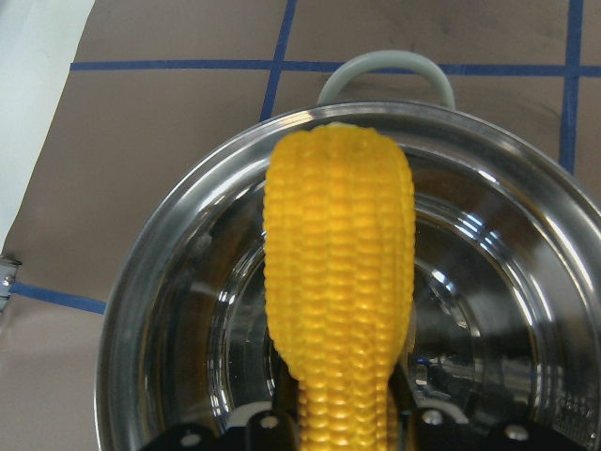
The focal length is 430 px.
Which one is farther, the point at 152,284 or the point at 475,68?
the point at 475,68

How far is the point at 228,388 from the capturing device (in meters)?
0.266

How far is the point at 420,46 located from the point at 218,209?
23.4cm

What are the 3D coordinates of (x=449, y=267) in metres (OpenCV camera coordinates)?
(0.084, 0.025, 0.251)

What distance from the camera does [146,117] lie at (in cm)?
41.3

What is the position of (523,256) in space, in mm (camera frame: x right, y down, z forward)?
(104, 15, 206)

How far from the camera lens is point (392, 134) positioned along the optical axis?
8.29 inches

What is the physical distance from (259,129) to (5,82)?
0.420 meters

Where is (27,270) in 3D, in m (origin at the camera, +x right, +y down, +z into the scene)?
(-0.257, 0.042, 0.403)

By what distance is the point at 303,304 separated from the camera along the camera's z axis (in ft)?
0.451

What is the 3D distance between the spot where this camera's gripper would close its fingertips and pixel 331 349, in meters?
0.034

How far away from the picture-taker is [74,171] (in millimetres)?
419

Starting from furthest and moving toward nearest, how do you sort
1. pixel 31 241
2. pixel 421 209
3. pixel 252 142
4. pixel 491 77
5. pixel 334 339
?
pixel 31 241 → pixel 491 77 → pixel 421 209 → pixel 252 142 → pixel 334 339

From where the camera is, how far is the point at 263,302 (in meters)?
0.275

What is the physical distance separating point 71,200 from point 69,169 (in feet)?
0.111

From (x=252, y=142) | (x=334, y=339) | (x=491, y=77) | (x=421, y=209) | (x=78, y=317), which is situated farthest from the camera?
(x=78, y=317)

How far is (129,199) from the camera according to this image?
393 millimetres

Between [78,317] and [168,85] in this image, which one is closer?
[78,317]

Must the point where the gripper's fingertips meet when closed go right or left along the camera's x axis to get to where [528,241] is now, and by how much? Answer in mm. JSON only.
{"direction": "right", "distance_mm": 90}

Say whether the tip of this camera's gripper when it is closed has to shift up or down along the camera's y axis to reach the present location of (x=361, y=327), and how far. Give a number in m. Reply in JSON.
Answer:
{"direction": "up", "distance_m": 0.027}

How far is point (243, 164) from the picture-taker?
0.226m

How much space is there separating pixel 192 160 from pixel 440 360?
261mm

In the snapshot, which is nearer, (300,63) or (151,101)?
(300,63)

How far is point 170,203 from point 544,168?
6.96 inches

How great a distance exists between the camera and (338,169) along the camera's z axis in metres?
0.141

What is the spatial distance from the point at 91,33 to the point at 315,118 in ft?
1.226

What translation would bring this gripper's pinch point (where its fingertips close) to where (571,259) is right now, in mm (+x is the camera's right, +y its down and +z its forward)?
(98, -44, 17)
